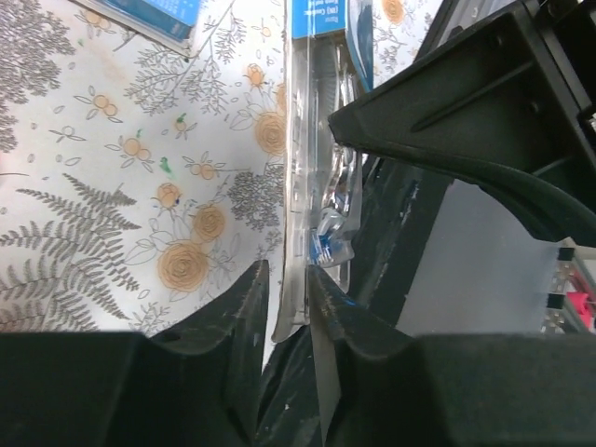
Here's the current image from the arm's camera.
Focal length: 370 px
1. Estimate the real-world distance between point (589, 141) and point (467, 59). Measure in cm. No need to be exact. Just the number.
5
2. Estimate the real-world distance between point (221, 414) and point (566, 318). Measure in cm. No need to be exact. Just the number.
85
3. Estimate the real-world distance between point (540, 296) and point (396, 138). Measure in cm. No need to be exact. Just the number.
69
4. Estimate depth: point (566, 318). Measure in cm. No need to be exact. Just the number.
69
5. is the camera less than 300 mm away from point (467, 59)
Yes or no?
yes
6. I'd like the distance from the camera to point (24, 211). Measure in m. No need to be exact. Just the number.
0.23
